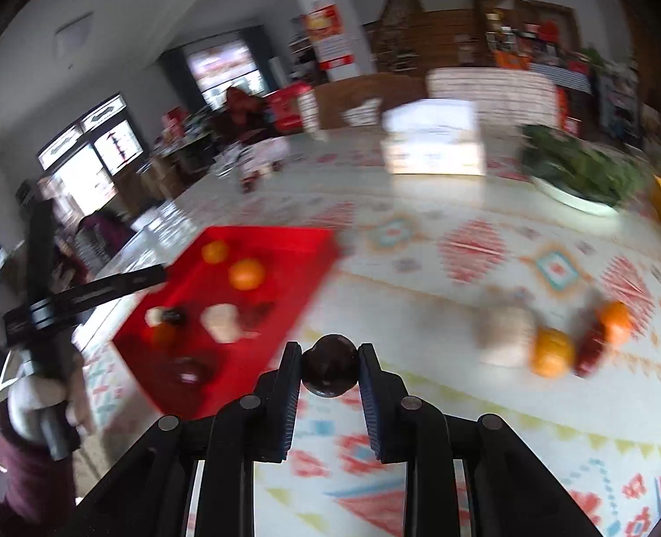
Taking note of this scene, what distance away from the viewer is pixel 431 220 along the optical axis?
0.293 m

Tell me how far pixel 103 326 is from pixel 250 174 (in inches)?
19.50

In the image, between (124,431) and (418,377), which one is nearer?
(418,377)

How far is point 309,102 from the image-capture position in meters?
0.912

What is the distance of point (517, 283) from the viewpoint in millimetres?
197

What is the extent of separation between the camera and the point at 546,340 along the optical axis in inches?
5.04

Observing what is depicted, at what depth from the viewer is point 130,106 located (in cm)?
340.5

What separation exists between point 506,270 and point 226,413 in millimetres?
244

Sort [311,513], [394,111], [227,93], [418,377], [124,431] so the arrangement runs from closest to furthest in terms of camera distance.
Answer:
[311,513]
[418,377]
[124,431]
[394,111]
[227,93]

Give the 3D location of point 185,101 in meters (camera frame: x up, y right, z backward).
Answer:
(3.498, -2.949, -4.235)

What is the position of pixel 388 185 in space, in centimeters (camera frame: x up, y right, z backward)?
(12.2, 8.6, -38.0)

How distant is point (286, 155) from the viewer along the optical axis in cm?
66.1

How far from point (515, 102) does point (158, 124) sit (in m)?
5.687

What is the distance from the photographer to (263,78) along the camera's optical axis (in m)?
5.323

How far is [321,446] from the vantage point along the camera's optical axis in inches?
6.18

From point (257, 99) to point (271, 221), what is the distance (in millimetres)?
3634

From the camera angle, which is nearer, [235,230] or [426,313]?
[426,313]

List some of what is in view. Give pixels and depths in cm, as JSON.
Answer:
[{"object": "dark brown fruit", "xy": [329, 365], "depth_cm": 10.9}]
